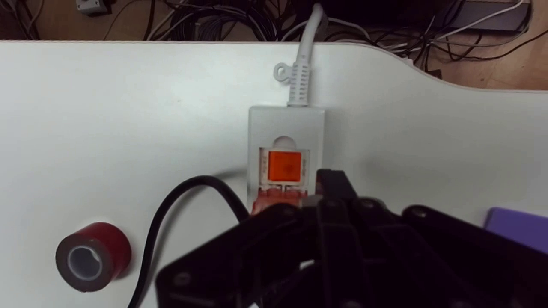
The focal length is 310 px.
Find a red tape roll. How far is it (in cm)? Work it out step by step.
Pixel: (94, 250)
Endpoints: (74, 233), (112, 279)
Span in the image = √((112 − 74)² + (279 − 233)²) = 60 px
Physical span ≈ 4.8 cm
Depth = focal length × physical span ÷ span in the image = 310 × 4.8 ÷ 60 = 24.8 cm
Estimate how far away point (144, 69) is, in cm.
24.2
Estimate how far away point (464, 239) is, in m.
0.105
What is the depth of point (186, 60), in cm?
23.7
